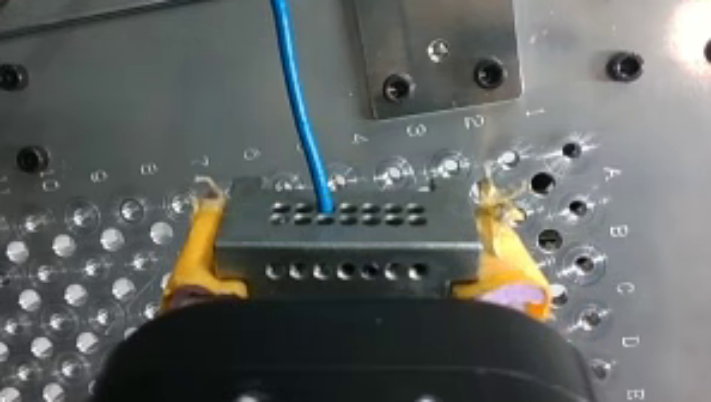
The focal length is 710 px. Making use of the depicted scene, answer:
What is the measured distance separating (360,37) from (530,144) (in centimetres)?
6.8

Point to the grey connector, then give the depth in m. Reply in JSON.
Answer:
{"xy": [348, 235], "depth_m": 0.117}

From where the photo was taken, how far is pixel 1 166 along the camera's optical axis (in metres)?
0.274

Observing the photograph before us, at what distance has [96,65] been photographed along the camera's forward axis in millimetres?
260

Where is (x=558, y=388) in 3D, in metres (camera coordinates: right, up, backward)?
(0.021, -0.020, -0.076)

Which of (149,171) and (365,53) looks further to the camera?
(149,171)

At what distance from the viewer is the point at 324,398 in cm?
7.4

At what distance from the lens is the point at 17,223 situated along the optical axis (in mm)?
278

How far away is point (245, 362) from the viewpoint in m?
0.079

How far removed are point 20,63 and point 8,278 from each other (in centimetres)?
8.6

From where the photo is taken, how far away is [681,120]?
0.235 meters

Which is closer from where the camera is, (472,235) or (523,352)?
(523,352)

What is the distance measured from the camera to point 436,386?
7.5cm

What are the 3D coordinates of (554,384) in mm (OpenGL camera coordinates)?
(21, -19, -77)

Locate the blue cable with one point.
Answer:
(283,56)

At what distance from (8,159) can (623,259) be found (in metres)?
0.229

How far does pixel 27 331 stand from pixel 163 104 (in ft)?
0.363

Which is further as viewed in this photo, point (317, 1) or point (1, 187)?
point (1, 187)

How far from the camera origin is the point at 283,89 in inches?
9.91
